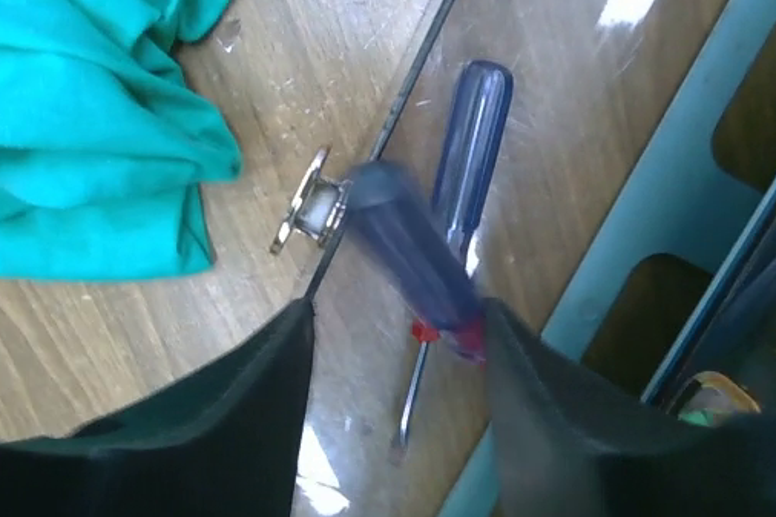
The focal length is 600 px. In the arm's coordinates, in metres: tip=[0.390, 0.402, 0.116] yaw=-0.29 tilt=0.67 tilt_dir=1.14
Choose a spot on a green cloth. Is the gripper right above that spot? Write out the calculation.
Green cloth: pixel (72, 144)
Spot straight below the gripper: (380, 235)
Error right in the picture ≈ -0.085 m
Error up in the picture ≈ 0.041 m
Picture right, in the arm's axes = (cos(yaw), sin(yaw)) = (cos(-0.29), sin(-0.29)) = (0.958, -0.286)
Picture up, in the arm's axes = (-sin(yaw), cos(yaw)) = (0.286, 0.958)
Move = error right × picture right + error up × picture up = -0.085 × (0.958, -0.286) + 0.041 × (0.286, 0.958) = (-0.070, 0.064) m
Target = tip + move = (0.390, 0.402) + (-0.070, 0.064) = (0.320, 0.466) m
Length of the move = √((-0.070)² + 0.064²) = 0.095 m
Lined up (within 0.02 m)? 0.095 ≥ 0.02, so no
